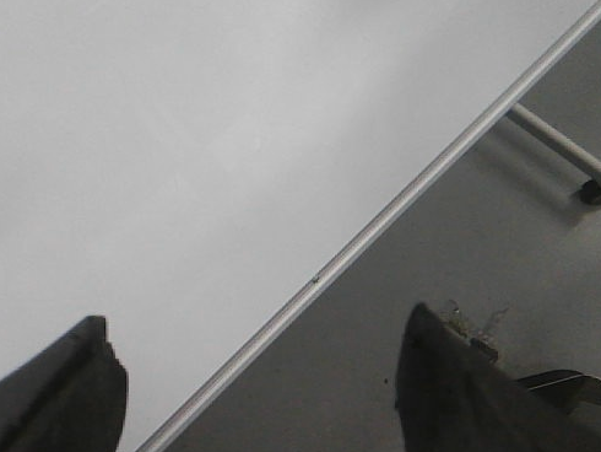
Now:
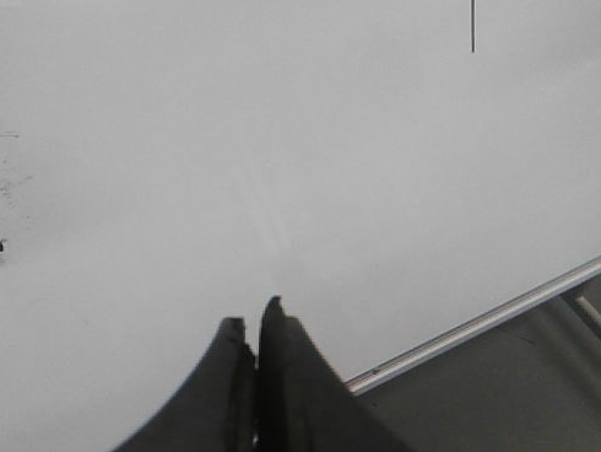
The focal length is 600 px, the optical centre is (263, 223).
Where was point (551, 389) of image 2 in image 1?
[491, 193]
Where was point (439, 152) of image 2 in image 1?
[322, 12]
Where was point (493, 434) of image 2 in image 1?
[447, 252]
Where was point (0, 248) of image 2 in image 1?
out of view
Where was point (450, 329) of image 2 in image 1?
[385, 206]
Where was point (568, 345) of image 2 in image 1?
[498, 145]
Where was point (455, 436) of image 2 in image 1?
[413, 266]
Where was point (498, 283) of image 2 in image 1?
[424, 139]
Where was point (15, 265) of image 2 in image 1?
out of view
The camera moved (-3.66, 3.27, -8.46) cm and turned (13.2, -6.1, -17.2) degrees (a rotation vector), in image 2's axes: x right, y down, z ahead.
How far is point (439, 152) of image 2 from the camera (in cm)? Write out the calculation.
In image 1: (322, 12)
Lens distortion: small
Corrected for the turn = (322, 12) rotated by (-13.2, 6.1, 17.2) degrees = (421, 189)
Shift in y = 189 - 152 = 37 px
Pixels from centre = 189 - 223 = -34 px
Depth = (focal length * move down - pixels from centre * move ahead) / shift = (600 * 3.27 - (-34) * (-8.46)) / 37 = (1962 - 287.64) / 37 = 1674.36 / 37 = 45.3 cm
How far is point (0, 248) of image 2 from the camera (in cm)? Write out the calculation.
In image 1: out of view, so can't triangulate
Estimated depth ~ 33.9 cm
